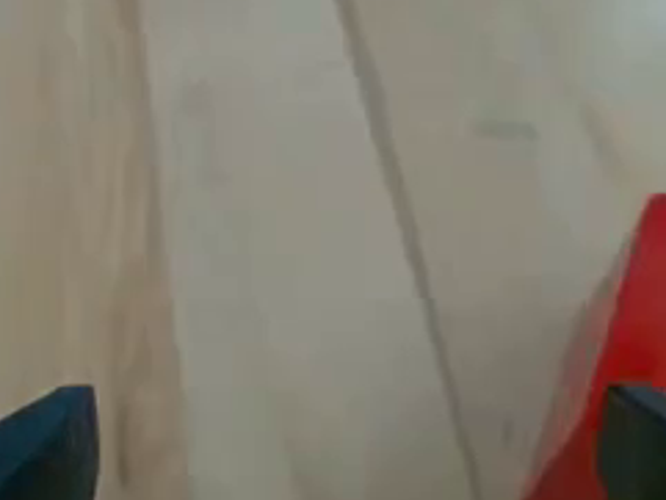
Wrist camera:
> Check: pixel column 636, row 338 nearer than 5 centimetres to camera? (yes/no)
no
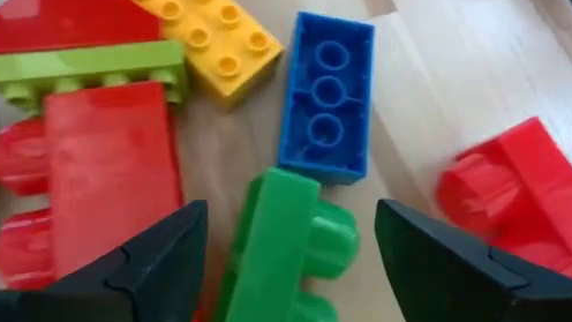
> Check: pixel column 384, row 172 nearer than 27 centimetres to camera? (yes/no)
yes
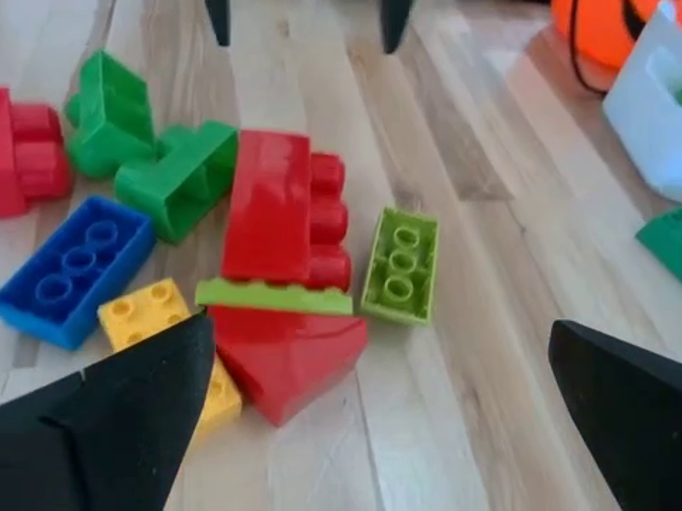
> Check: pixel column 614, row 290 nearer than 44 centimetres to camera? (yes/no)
yes
